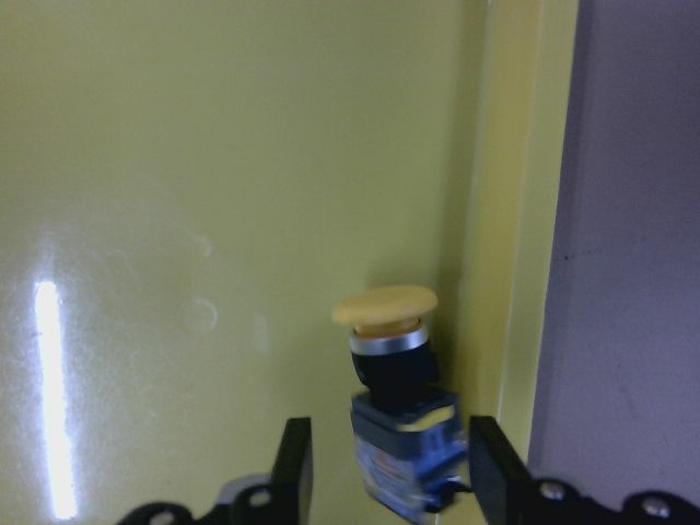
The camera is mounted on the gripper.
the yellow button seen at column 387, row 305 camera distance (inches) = 7.1
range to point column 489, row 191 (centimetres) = 20.2
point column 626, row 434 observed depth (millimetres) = 222
